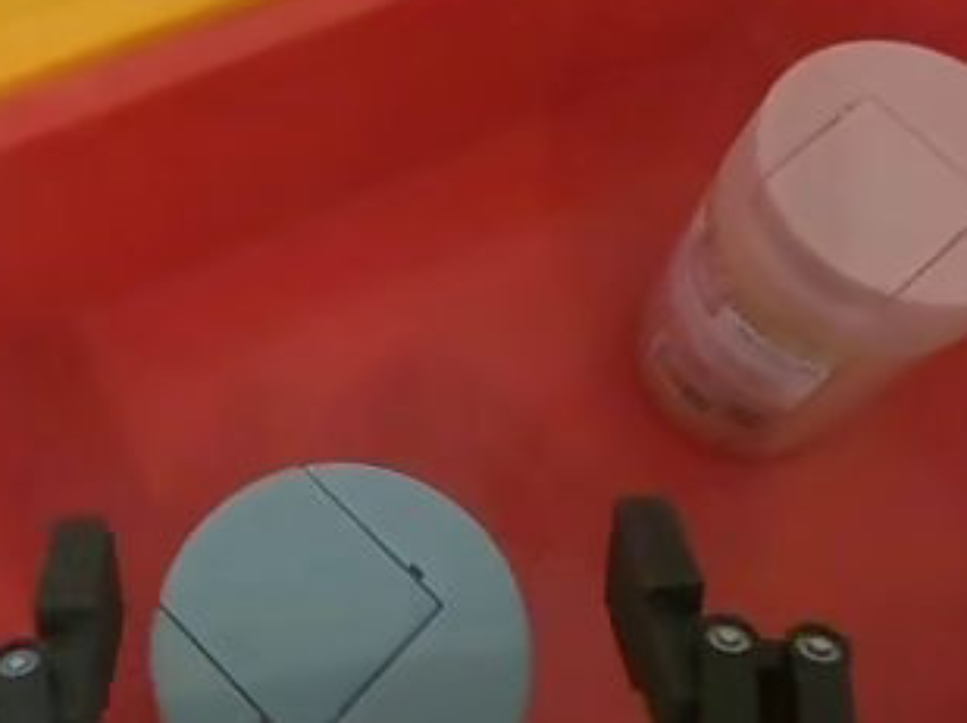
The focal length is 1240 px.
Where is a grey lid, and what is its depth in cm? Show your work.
Position in the image: (342, 640)
Endpoints: (150, 651), (527, 621)
Size in pixels = sqrt((527 - 150)**2 + (651 - 621)**2) = 378 px
Actual size ~ 5.1 cm
Distance = focal length * actual size / size in pixels = 1240 * 5.1 / 378 = 16.7 cm
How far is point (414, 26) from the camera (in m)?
0.23
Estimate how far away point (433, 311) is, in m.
0.26
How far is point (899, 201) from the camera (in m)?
0.19
